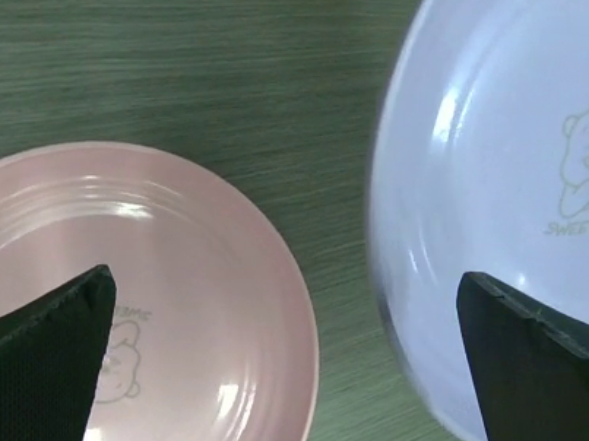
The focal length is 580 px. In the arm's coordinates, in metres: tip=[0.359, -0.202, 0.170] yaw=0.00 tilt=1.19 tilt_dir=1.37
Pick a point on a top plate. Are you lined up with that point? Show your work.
Top plate: pixel (570, 142)
Going straight down, the gripper lands at: (161, 320)
Offset right in the picture ≈ 0.088 m
Offset up in the picture ≈ 0.047 m
Picture right, in the arm's axes = (cos(yaw), sin(yaw)) = (cos(0.00), sin(0.00)) = (1.000, 0.000)
Picture up, in the arm's axes = (-sin(yaw), cos(yaw)) = (0.000, 1.000)
Move = offset right × picture right + offset up × picture up = 0.088 × (1.000, 0.000) + 0.047 × (0.000, 1.000) = (0.088, 0.047) m
Target = tip + move = (0.359, -0.202) + (0.088, 0.047) = (0.447, -0.155) m
Distance to move = √(0.088² + 0.047²) = 0.100 m
Lined up (within 0.02 m)? 0.100 ≥ 0.02, so no
